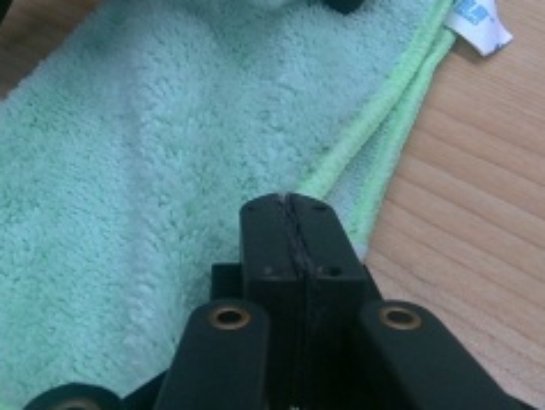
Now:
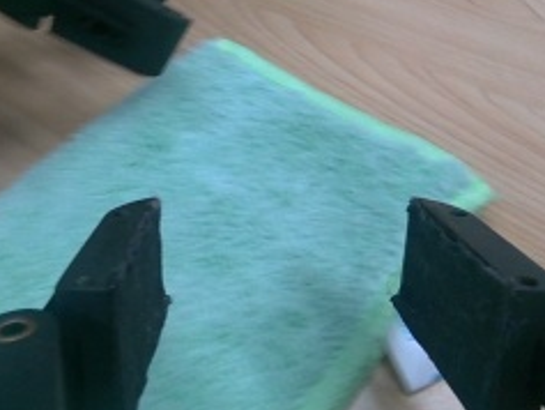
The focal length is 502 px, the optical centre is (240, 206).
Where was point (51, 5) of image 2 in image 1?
moved
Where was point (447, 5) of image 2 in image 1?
out of view
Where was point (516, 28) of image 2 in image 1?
out of view
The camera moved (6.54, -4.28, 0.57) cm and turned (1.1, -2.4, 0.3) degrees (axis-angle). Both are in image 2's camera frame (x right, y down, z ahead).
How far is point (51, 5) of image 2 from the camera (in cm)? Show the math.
In image 1: it moved, so can't triangulate
Depth by eye ≈ 14.2 cm
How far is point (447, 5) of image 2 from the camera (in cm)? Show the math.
In image 1: out of view, so can't triangulate
Depth by eye ≈ 21.1 cm
